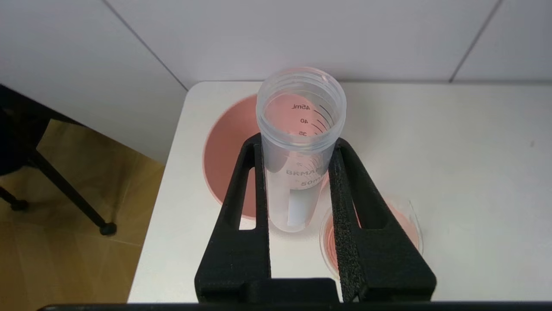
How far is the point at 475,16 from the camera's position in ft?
0.869

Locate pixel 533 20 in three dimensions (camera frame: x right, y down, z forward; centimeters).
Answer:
(24.6, -12.5, 26.2)

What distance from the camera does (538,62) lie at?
0.308m

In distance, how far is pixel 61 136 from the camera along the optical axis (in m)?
1.540

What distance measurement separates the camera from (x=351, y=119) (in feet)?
1.247

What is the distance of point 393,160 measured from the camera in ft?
1.143

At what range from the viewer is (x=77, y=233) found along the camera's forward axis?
4.265 ft

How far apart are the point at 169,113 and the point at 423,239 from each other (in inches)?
20.39

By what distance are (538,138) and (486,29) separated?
0.481 ft

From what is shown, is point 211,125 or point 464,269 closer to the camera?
point 464,269

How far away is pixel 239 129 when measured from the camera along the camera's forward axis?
0.359 meters

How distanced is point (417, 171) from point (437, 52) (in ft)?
0.460

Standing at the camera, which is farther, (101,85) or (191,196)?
(101,85)

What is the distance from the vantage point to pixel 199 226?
1.248 ft

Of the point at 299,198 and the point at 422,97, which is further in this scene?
the point at 422,97

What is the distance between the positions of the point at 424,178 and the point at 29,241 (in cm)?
175.3

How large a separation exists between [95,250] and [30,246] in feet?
1.260

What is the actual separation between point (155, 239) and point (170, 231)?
0.024 meters

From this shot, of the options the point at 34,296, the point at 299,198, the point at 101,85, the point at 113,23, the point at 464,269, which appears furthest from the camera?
the point at 34,296

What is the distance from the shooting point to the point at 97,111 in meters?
0.632

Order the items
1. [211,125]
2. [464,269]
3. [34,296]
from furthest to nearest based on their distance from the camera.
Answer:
1. [34,296]
2. [211,125]
3. [464,269]

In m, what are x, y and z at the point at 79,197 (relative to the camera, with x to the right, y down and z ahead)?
(-0.759, 0.172, 1.083)

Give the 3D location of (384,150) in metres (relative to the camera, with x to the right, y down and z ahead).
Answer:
(0.143, -0.003, 0.355)
